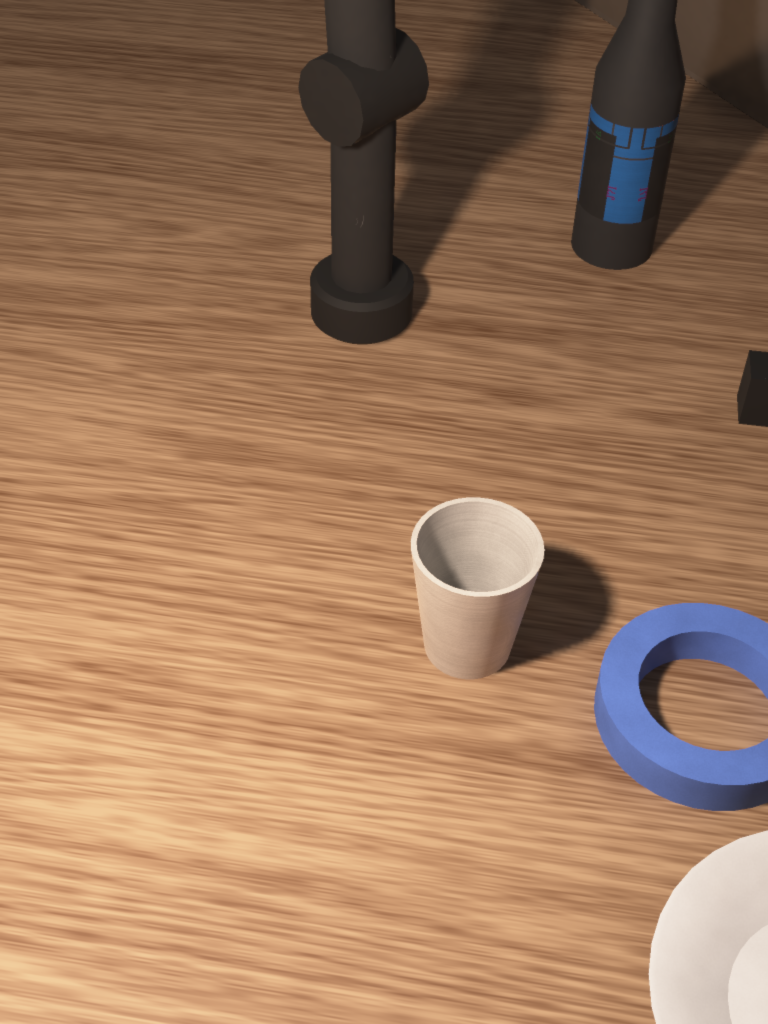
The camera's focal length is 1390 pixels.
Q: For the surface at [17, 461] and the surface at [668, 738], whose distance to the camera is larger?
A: the surface at [17, 461]
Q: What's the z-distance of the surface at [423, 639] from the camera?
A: 75.6 cm
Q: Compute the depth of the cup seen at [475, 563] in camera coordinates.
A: 75.4 cm
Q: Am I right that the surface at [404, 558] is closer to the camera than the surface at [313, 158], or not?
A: yes
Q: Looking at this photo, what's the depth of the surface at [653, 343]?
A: 94.7 cm
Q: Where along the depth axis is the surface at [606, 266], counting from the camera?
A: 100.2 cm
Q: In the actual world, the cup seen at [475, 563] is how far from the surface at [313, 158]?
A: 47.1 cm
